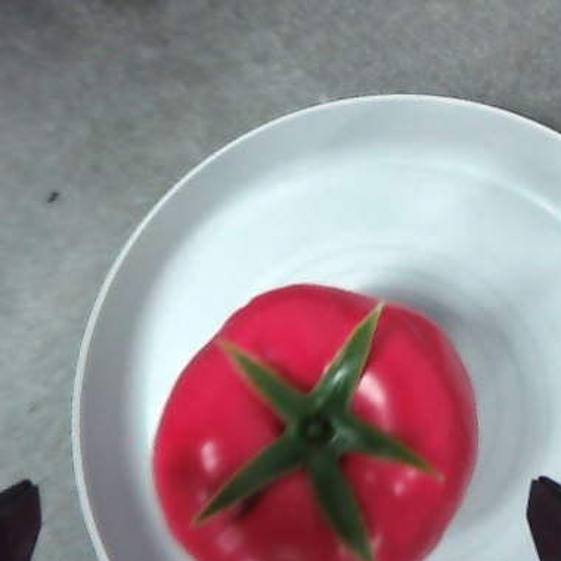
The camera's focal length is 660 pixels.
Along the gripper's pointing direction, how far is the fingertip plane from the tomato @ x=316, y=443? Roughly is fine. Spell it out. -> two centimetres
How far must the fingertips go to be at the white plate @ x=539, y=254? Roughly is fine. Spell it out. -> twelve centimetres
